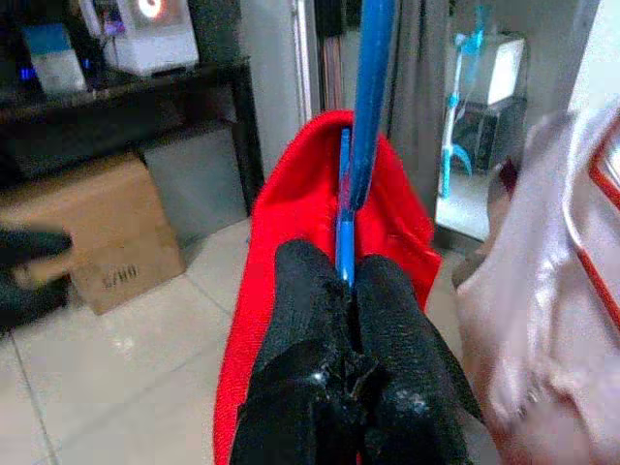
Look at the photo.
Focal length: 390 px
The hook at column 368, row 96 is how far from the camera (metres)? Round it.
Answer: It's 0.07 m away.
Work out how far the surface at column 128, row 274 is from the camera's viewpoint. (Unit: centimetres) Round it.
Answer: About 129 cm from the camera.
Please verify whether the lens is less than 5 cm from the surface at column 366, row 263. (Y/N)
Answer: N.
